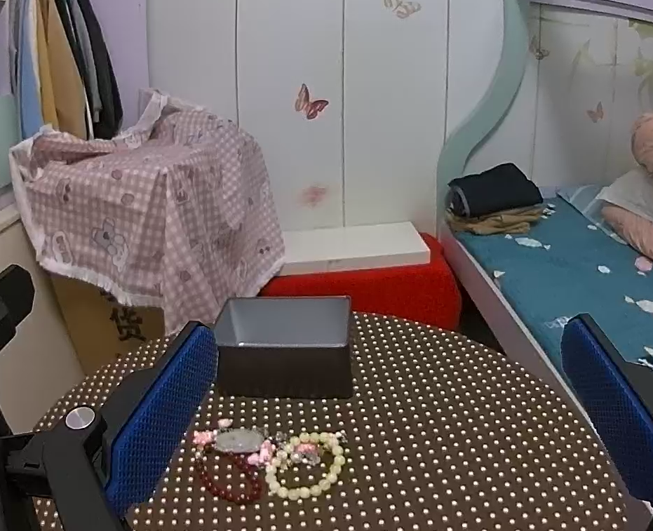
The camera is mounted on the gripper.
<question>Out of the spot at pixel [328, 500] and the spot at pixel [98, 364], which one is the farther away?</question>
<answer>The spot at pixel [98, 364]</answer>
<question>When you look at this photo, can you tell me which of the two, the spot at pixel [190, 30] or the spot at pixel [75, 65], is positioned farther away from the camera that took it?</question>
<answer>The spot at pixel [190, 30]</answer>
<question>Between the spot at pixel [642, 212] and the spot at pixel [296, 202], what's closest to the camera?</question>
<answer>The spot at pixel [642, 212]</answer>
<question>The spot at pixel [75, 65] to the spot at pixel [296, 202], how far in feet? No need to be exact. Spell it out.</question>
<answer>Three feet</answer>
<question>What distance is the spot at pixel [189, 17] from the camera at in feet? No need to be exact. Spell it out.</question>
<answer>Five feet</answer>
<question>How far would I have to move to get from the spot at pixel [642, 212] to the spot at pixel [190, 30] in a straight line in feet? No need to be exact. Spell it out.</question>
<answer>Six feet</answer>
